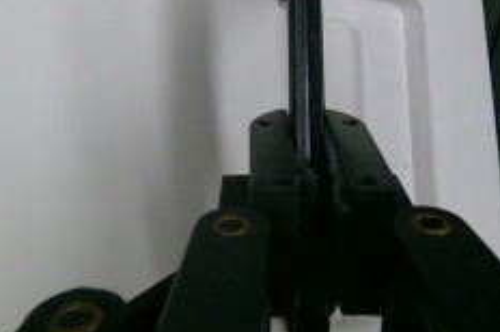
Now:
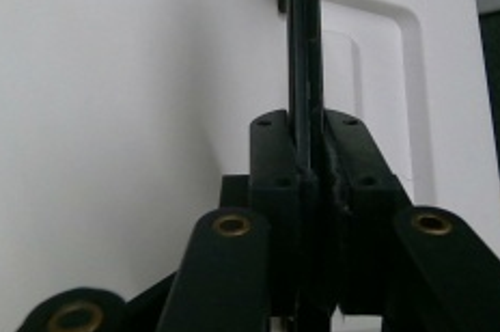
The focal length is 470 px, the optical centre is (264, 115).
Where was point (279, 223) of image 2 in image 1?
on the gripper
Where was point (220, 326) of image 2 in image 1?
on the gripper
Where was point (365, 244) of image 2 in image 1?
on the gripper
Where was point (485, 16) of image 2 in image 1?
out of view
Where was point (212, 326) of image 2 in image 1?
on the gripper
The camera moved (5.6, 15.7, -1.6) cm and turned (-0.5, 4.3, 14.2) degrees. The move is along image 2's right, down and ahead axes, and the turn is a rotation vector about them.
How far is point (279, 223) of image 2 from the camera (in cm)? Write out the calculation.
Match in image 1: it moves with the camera, so can't triangulate
Estimated depth ~ 7.7 cm
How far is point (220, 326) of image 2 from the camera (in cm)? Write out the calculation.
Match in image 1: it moves with the camera, so can't triangulate
Estimated depth ~ 5.3 cm
